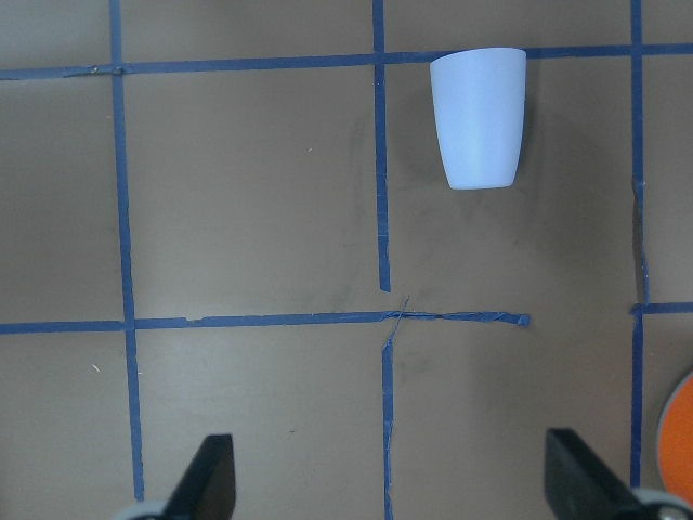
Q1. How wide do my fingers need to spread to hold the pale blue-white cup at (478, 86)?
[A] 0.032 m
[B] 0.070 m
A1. B

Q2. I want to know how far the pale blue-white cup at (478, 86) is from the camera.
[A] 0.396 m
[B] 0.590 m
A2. A

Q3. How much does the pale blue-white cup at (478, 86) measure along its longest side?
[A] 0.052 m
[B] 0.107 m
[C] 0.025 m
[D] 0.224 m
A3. B

